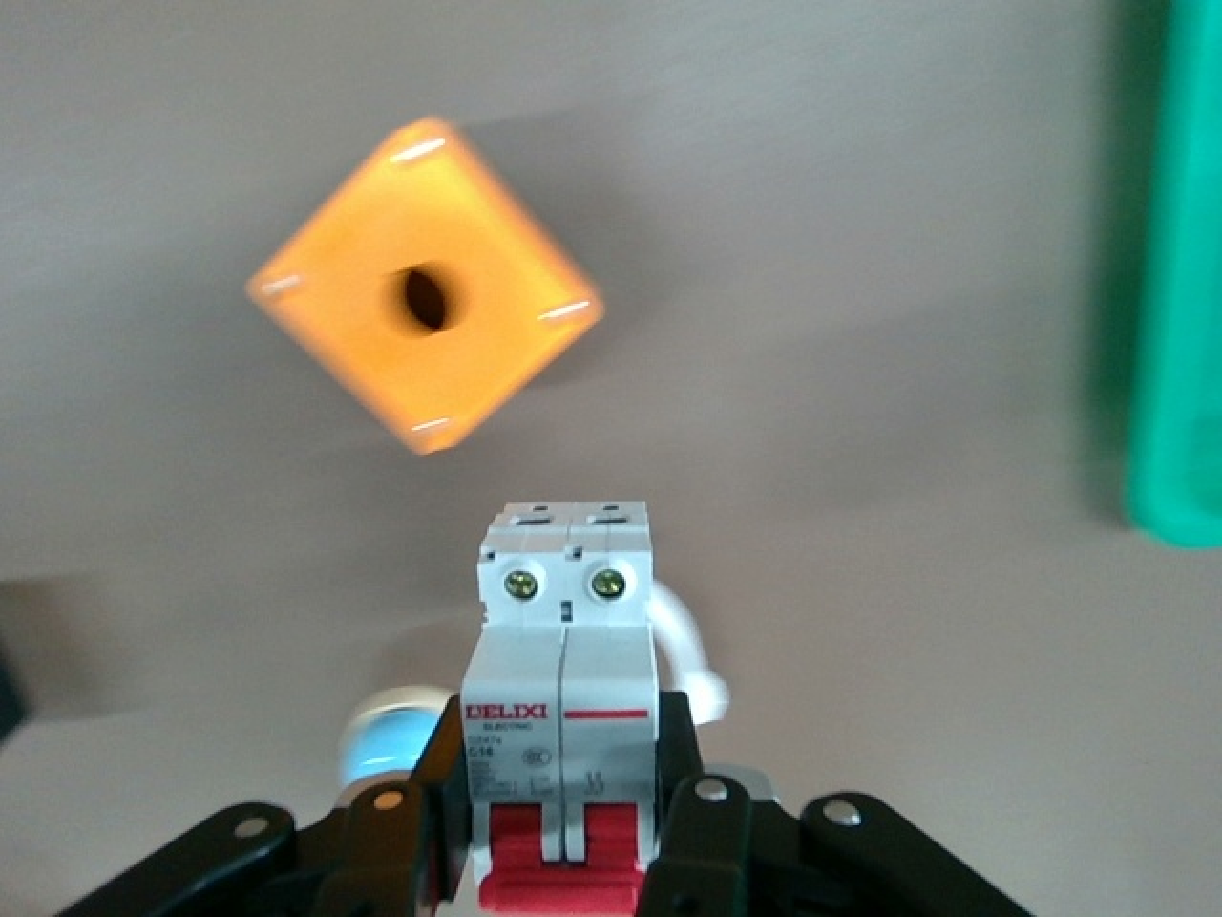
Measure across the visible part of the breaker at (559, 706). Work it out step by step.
Real size ≈ 3.5 cm
Endpoints: (463, 706), (657, 706)
Apparent size = 657 - 463 = 194 px
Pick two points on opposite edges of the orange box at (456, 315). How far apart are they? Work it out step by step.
Real size ≈ 7.9 cm
Endpoints: (335, 194), (524, 383)
Apparent size = √((524 - 335)² + (383 - 194)²) = 267 px
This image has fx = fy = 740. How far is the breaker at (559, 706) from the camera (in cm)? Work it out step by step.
Depth = focal length · real size / apparent size = 740 · 3.5 / 194 = 13.4 cm
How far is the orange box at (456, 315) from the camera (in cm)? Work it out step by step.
Depth = focal length · real size / apparent size = 740 · 7.9 / 267 = 21.9 cm
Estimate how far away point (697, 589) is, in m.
0.349
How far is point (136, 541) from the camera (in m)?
0.325
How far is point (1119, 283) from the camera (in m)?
0.300
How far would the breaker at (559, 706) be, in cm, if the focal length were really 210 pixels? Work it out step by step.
Depth = focal length · real size / apparent size = 210 · 3.5 / 194 = 3.8 cm
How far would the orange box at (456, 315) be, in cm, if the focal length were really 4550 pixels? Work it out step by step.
Depth = focal length · real size / apparent size = 4550 · 7.9 / 267 = 134.6 cm
